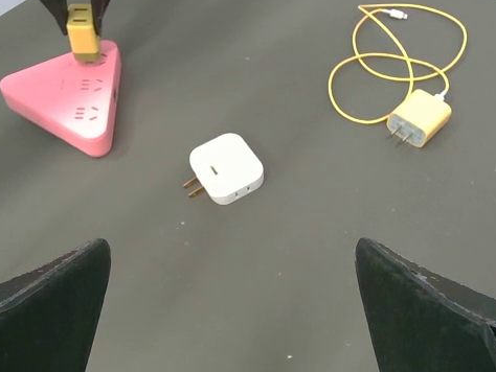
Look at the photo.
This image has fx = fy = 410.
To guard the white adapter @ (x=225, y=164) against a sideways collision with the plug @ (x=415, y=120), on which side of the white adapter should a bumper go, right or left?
Right
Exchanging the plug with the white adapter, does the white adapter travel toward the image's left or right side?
Right
